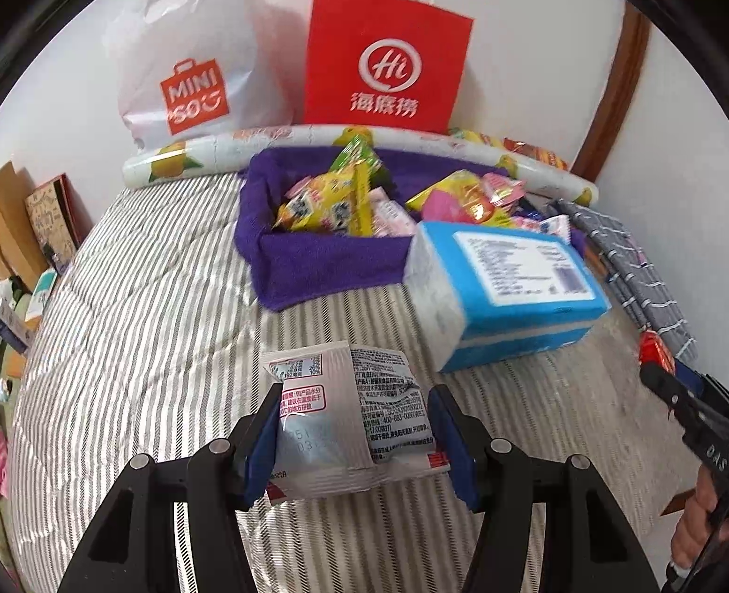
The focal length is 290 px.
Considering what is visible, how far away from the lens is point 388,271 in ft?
0.736

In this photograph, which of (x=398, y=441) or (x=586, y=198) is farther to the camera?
(x=586, y=198)

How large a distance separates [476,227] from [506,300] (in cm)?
7.0

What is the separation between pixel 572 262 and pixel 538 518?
0.649 ft

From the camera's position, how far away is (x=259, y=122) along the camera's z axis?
0.326 m

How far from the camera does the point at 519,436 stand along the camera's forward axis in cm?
15.4

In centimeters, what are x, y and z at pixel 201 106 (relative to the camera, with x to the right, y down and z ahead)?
(-20.9, -25.4, 27.2)

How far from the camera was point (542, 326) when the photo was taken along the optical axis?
0.166 m

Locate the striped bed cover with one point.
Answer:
(131,329)

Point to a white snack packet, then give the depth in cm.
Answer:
(350, 421), 9.4 cm

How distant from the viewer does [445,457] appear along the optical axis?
0.091 metres

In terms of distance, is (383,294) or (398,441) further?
(383,294)

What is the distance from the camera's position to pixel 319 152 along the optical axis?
1.093 feet

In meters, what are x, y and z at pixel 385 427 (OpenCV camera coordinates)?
(0.008, 0.047, 0.095)

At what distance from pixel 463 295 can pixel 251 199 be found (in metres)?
0.183

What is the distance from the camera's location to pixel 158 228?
250 mm

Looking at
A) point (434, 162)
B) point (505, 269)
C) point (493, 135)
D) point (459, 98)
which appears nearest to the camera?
point (505, 269)

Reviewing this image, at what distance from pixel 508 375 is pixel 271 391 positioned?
0.163 m

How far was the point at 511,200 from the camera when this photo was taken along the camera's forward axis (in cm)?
27.5
